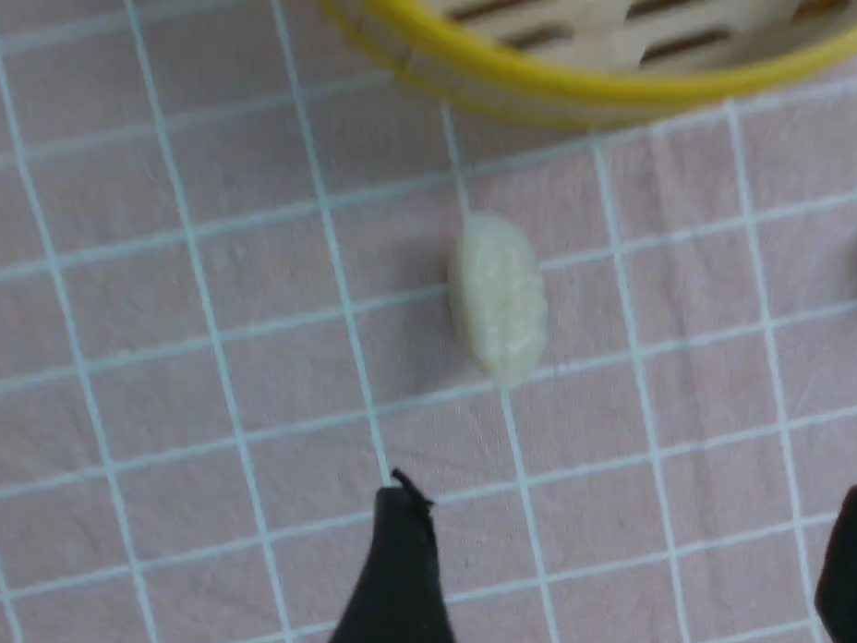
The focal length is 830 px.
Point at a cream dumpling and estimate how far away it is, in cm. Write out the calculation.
Location: (499, 295)
Opposite edges: (492, 212), (504, 389)
Size in pixels = √((504 - 492)² + (389 - 212)²) = 177 px
Actual size ≈ 6.3 cm
Depth = focal length × actual size / size in pixels = 830 × 6.3 / 177 = 29.5 cm
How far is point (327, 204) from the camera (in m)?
0.293
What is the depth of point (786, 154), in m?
0.297
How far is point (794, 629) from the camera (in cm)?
32.0
